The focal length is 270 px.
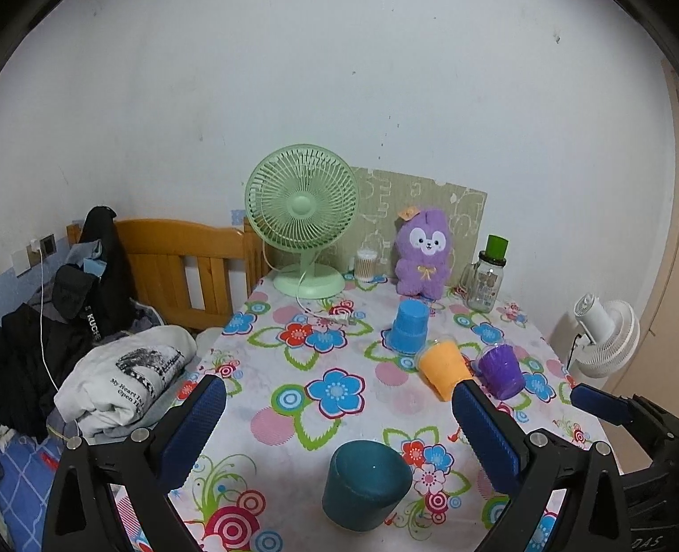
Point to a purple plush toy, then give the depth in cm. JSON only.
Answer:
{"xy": [424, 253], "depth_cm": 62.4}

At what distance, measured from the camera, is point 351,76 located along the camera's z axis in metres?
0.552

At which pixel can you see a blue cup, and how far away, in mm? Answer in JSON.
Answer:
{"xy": [408, 327], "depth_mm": 430}

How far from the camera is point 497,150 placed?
58.9 cm

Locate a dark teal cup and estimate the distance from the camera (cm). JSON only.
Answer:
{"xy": [365, 484], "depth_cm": 14.7}

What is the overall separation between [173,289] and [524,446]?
3.141 feet

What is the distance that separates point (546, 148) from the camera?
559mm

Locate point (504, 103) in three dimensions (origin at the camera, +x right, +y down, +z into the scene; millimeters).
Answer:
(444, -480, 529)

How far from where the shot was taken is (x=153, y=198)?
702 mm

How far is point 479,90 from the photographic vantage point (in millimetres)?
528

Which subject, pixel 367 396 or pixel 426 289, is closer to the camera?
pixel 367 396

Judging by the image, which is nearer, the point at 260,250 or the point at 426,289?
the point at 426,289

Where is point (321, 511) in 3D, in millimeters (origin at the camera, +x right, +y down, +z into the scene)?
(-18, 234, 198)

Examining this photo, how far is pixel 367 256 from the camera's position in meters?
0.696

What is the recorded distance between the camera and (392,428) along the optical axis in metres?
0.307

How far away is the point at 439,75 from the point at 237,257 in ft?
2.427

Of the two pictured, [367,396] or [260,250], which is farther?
[260,250]

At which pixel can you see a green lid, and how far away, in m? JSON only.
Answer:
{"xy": [496, 247], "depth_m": 0.561}

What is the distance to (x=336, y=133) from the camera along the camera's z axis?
24.32 inches

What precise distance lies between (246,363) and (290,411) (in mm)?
116

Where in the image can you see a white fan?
(605, 335)

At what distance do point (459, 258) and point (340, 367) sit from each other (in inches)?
19.46

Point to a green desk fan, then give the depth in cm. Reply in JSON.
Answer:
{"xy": [304, 220], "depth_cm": 49.6}
